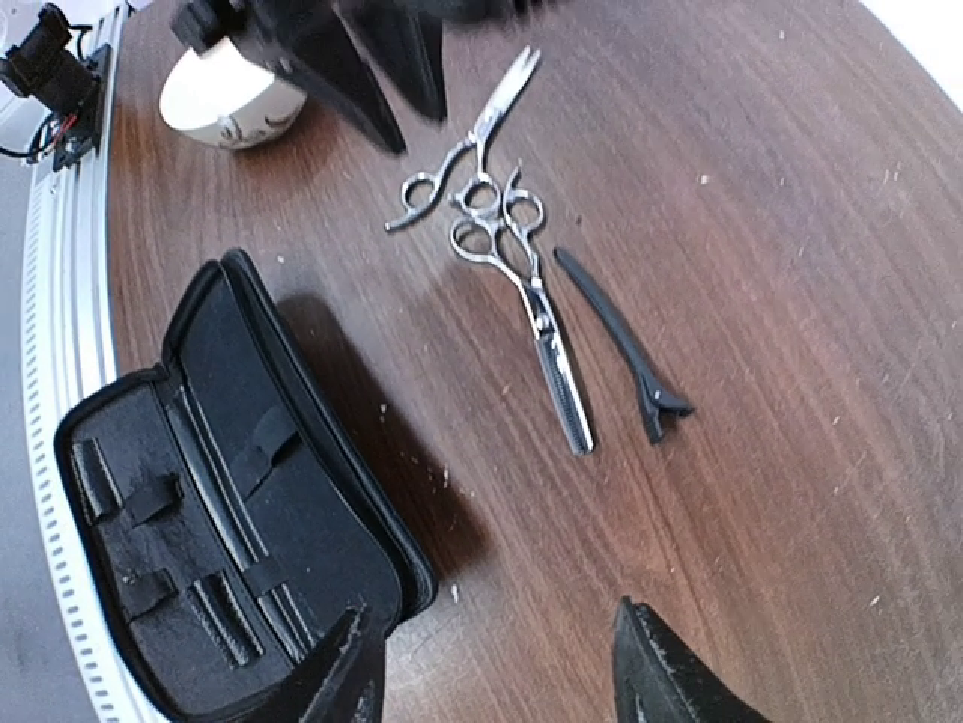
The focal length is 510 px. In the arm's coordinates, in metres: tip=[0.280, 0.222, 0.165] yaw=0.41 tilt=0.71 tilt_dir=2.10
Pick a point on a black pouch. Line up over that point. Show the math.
Black pouch: pixel (235, 520)
Spot straight below the gripper: (530, 558)
Error right in the image ≈ -0.164 m
Error up in the image ≈ 0.014 m
Image right, in the arm's axes = (cos(yaw), sin(yaw)) = (cos(0.41), sin(0.41)) = (0.917, 0.399)
Image up, in the arm's axes = (-sin(yaw), cos(yaw)) = (-0.399, 0.917)
Move = error right * image right + error up * image up = -0.164 * (0.917, 0.399) + 0.014 * (-0.399, 0.917) = (-0.156, -0.053) m
New position = tip + move = (0.280, 0.222) + (-0.156, -0.053) = (0.124, 0.169) m
Distance to move = sqrt((-0.156)^2 + (-0.053)^2) = 0.165 m
Lined up already (within 0.02 m)? 0.165 >= 0.02, so no
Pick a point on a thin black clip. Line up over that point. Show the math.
Thin black clip: pixel (656, 399)
Spot straight below the gripper: (530, 558)
Error right in the image ≈ 0.064 m
Error up in the image ≈ 0.074 m
Image right, in the arm's axes = (cos(yaw), sin(yaw)) = (cos(0.41), sin(0.41)) = (0.917, 0.399)
Image up, in the arm's axes = (-sin(yaw), cos(yaw)) = (-0.399, 0.917)
Move = error right * image right + error up * image up = 0.064 * (0.917, 0.399) + 0.074 * (-0.399, 0.917) = (0.029, 0.093) m
New position = tip + move = (0.280, 0.222) + (0.029, 0.093) = (0.309, 0.315) m
Distance to move = sqrt(0.029^2 + 0.093^2) = 0.097 m
Lined up already (within 0.02 m)? 0.097 >= 0.02, so no
